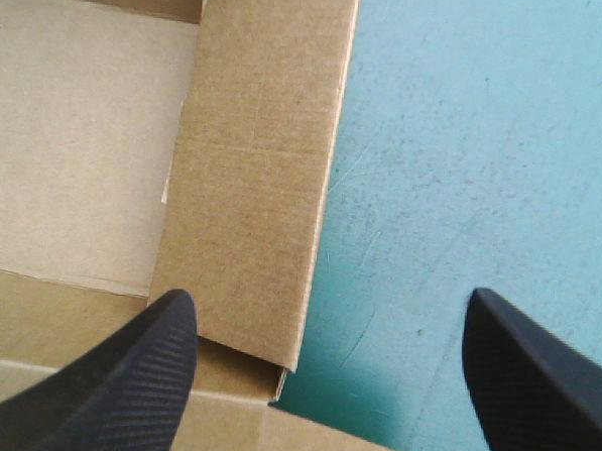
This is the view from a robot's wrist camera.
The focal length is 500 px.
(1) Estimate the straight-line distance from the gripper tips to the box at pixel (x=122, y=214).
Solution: ~233 millimetres
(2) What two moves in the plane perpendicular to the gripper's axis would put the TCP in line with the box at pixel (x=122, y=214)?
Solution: 128 millimetres left / 51 millimetres down
